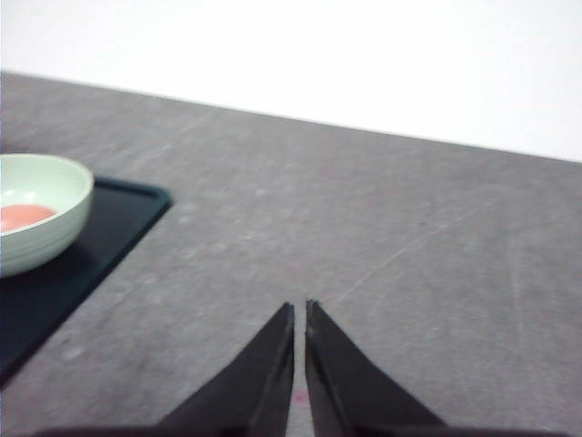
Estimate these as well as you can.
1. need distance the surface at (446, 38) to the surface at (245, 355)
Give it in mm.
648
2. need distance the surface at (111, 271) to the surface at (265, 43)
Give it in mm.
474
3. need distance the surface at (165, 16) to the surface at (376, 132)
Give it in mm.
394
4. When you look at this picture and think about how far things are from the camera, which would you say is nearer, the surface at (265, 43) or the surface at (111, 271)?
surface at (111, 271)
5. depth of the surface at (446, 38)
Give it in mm.
618
6. The surface at (245, 355) and the surface at (376, 132): which one is nearer to the camera?
surface at (245, 355)
7. From this vantage point, how far off is the surface at (275, 248)? Give it in mm.
387
8. Where along the depth axis is the surface at (165, 16), counting from the camera? Give it in mm.
674
